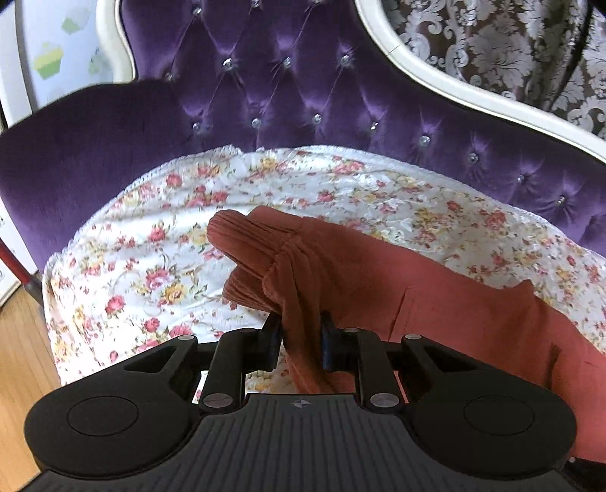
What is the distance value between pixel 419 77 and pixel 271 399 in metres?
0.523

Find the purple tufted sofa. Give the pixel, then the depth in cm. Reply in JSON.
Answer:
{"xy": [284, 95], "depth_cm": 44.2}

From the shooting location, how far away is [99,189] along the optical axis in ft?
1.083

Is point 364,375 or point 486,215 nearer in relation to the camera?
point 364,375

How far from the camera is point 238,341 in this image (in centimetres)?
9.4

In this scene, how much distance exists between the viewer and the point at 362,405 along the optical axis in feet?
0.198

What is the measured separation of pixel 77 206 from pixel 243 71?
348 mm

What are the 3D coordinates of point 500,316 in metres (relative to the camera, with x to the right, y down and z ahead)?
(0.201, 0.064, 0.226)

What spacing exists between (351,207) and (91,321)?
34.3 centimetres

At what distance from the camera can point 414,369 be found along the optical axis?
78 millimetres

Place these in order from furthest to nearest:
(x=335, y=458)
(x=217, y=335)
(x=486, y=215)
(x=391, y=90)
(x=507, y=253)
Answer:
1. (x=391, y=90)
2. (x=486, y=215)
3. (x=507, y=253)
4. (x=217, y=335)
5. (x=335, y=458)

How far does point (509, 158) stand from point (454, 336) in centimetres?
36.8

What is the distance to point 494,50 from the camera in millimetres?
324

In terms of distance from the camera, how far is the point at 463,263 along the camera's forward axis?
30.0 cm

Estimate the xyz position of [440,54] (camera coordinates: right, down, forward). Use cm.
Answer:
(26.4, -37.3, 38.5)

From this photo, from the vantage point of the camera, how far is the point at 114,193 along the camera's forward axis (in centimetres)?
35.0

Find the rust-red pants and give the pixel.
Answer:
(436, 303)

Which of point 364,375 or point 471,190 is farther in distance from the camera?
point 471,190

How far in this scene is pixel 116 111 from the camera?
33.3cm
